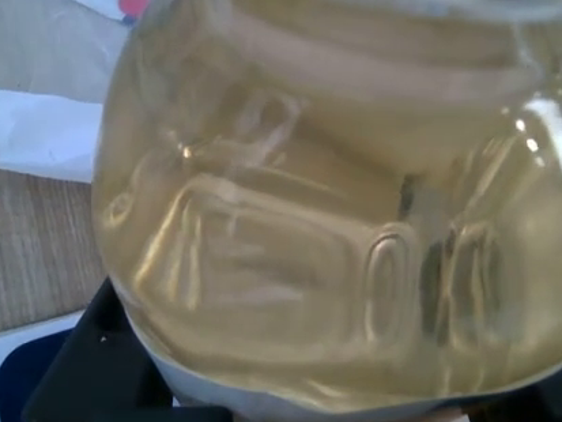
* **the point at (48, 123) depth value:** 14 centimetres.
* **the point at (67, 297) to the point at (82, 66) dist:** 12 centimetres.
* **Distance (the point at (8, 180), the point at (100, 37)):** 11 centimetres.
